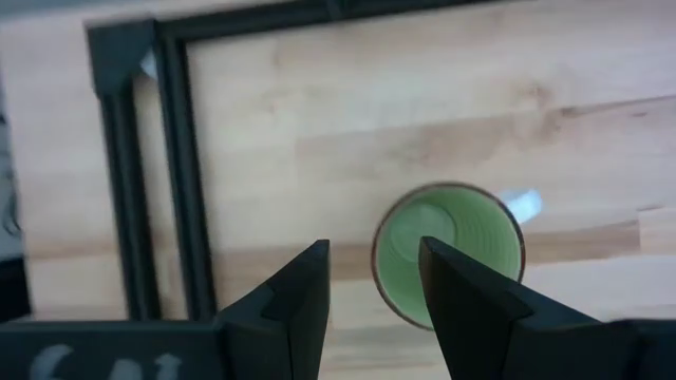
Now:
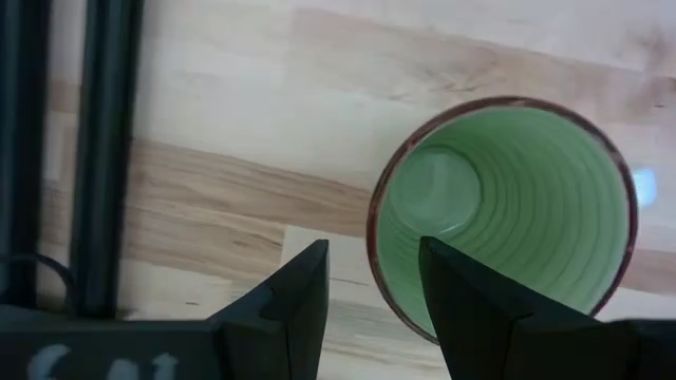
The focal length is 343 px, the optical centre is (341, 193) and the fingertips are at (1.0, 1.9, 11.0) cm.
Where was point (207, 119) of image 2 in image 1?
[257, 226]
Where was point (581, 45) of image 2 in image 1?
[488, 106]
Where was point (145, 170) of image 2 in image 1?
[224, 272]
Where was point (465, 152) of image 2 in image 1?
[434, 201]
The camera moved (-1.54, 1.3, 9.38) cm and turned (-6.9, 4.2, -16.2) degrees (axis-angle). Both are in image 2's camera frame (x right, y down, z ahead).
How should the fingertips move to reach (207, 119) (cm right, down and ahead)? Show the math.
Same point in image 1: (257, 226)
Lens distortion: small
Corrected for the turn = (257, 226) rotated by (6.9, -4.2, 16.2) degrees = (230, 157)
Shift in y = 157 - 119 = 38 px
Pixels from centre = 157 - 193 = -36 px
Depth = (focal length × move down - pixels from centre × move ahead) / shift = (343 × 1.3 - (-36) × 9.38) / 38 = (445.9 - (-337.68)) / 38 = 783.58 / 38 = 20.6 cm
Right of the camera = (x - centre x) × depth / focal length = (207 - 341) × 20.6 / 343 = -8.0 cm
Down from the camera = (y - centre y) × depth / focal length = (119 - 193) × 20.6 / 343 = -4.4 cm
From the fingertips = (right, down, depth) - fingertips = (-8.0, -4.4, 20.6) - (1.0, 1.9, 11.0) = (-9.0, -6.3, 9.6) cm
Between the fingers? no
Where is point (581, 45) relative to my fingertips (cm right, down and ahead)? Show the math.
Same point in image 1: (488, 106)
Lens distortion: small
Corrected for the turn = (488, 106) rotated by (6.9, -4.2, 16.2) degrees = (487, 106)
Shift in x = 487 - 581 = -94 px
Pixels from centre = 487 - 341 = 146 px
Depth = (focal length × move right - pixels from centre × move ahead) / shift = (343 × (-1.54) - 146 × 9.38) / (-94) = (-528.22 - 1369.48) / (-94) = -1897.7 / (-94) = 20.2 cm
Right of the camera ≈ 14.3 cm
Down from the camera ≈ -8.8 cm
From the fingertips = (right, down, depth) - fingertips = (14.3, -8.8, 20.2) - (1.0, 1.9, 11.0) = (13.3, -10.7, 9.2) cm
Between the fingers? no
